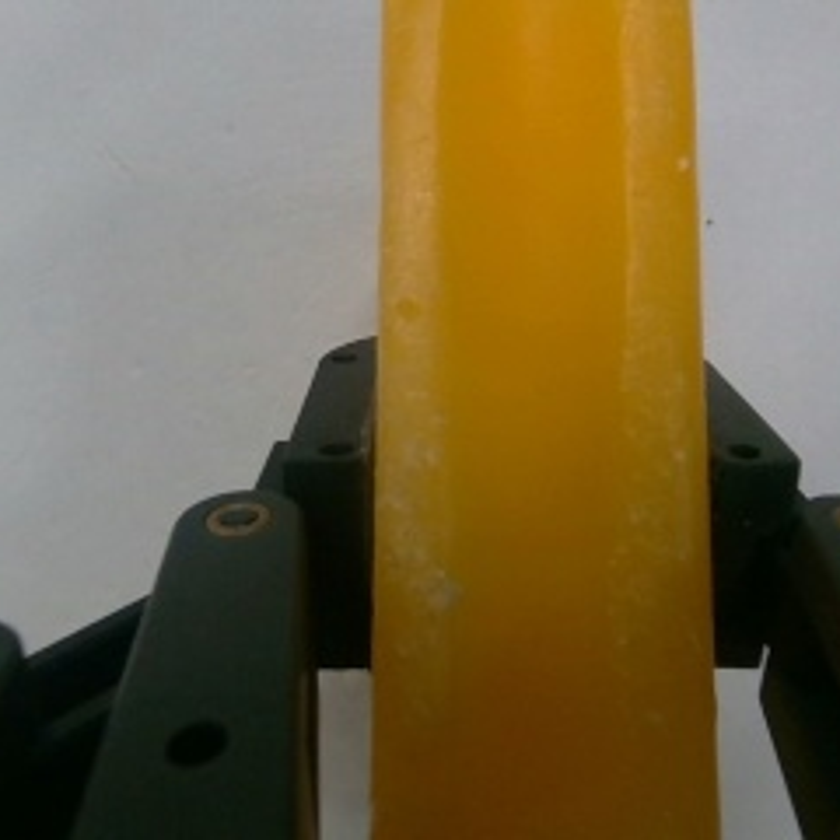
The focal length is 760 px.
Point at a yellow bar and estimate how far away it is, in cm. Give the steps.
Position in the image: (544, 722)
Edges: (379, 419), (701, 419)
Apparent span = 701 - 379 = 322 px
Physical span ≈ 3.1 cm
Distance = focal length * physical span / apparent span = 760 * 3.1 / 322 = 7.3 cm
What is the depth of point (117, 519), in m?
0.13
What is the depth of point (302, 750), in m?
0.05
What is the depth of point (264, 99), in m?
0.14
